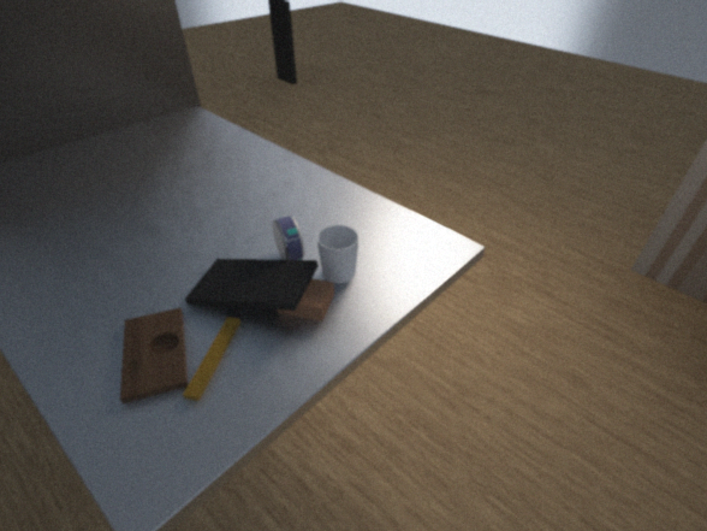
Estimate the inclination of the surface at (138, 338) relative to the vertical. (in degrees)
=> 90
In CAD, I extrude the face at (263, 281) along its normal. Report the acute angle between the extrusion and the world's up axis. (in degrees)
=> 11
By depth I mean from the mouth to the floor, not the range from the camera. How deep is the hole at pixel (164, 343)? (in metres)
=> 0.010
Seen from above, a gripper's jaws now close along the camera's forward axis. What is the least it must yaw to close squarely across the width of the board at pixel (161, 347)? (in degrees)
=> 72
